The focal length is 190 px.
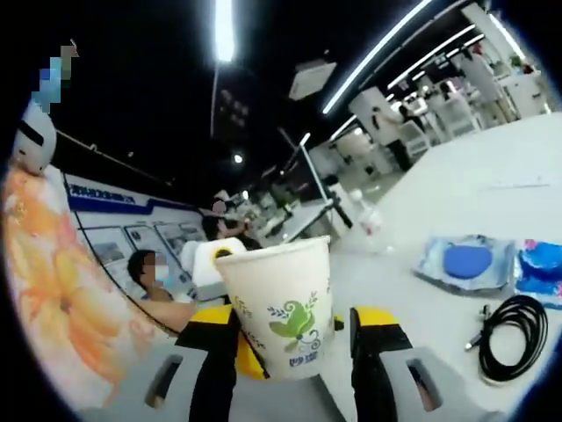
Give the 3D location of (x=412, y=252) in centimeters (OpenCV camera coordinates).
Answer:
(28.0, 7.6, 35.6)

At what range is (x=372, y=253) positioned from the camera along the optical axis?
478mm

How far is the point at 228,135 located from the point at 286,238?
2.019 ft

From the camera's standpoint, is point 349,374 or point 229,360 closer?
point 229,360

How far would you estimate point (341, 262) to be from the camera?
558 mm

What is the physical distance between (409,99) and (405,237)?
3443 mm

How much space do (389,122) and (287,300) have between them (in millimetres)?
3422

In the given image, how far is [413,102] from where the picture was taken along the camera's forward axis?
2.284 metres

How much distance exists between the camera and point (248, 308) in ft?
0.272

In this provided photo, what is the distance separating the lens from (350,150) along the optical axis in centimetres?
461.6

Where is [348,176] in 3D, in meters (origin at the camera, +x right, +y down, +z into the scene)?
(1.603, -1.202, 4.887)

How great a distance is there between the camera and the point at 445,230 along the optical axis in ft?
1.036

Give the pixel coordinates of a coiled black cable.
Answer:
[517,338]

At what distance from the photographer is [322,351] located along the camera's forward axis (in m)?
0.087

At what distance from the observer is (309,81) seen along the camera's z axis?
2.516 metres

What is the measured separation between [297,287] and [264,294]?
1.5 centimetres

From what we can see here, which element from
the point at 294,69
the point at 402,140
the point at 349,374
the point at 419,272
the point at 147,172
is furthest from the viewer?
the point at 147,172

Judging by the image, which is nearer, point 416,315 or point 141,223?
point 416,315

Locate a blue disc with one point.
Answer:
(467, 264)

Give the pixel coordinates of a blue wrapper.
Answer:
(542, 264)
